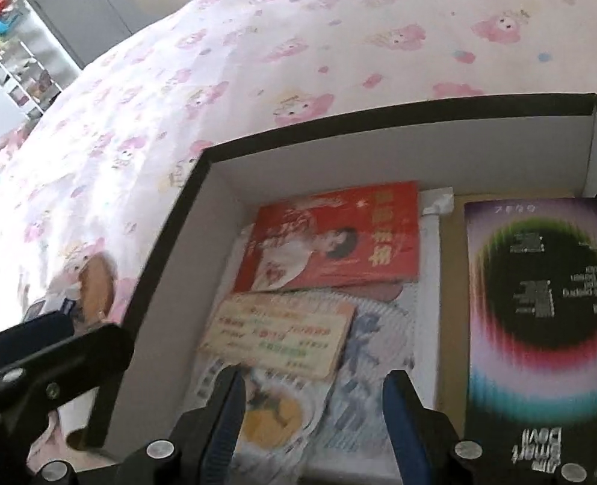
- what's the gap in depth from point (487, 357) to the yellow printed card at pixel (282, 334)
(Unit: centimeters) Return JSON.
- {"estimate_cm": 6.1}
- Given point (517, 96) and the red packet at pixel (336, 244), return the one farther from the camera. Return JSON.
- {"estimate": "red packet at pixel (336, 244)"}
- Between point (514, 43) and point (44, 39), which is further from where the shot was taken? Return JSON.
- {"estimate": "point (44, 39)"}
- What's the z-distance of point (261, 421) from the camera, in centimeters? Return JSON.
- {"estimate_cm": 19.8}
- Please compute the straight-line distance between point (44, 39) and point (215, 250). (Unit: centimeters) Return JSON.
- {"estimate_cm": 290.1}
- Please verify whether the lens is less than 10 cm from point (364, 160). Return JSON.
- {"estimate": false}
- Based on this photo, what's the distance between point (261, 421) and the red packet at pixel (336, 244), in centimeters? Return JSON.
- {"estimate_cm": 12.6}
